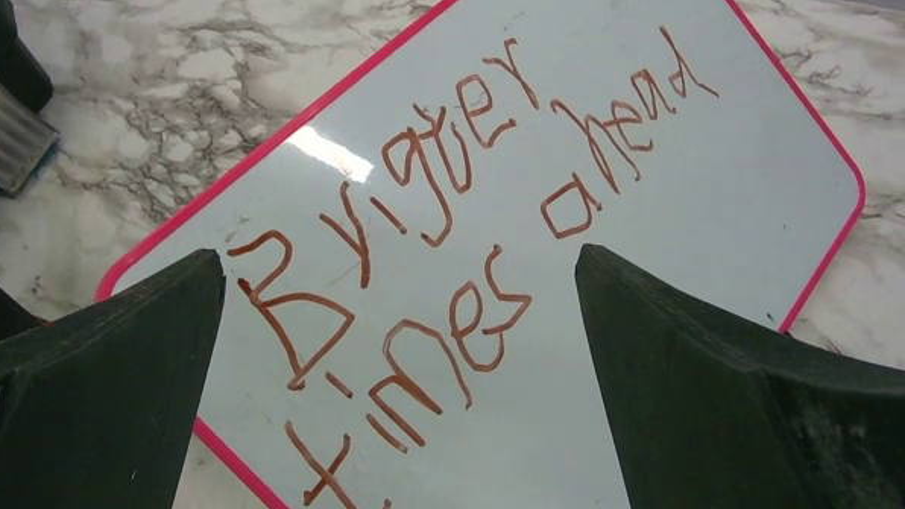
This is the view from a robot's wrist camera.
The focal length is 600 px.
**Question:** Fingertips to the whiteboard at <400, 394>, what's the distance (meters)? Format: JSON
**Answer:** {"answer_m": 0.163}

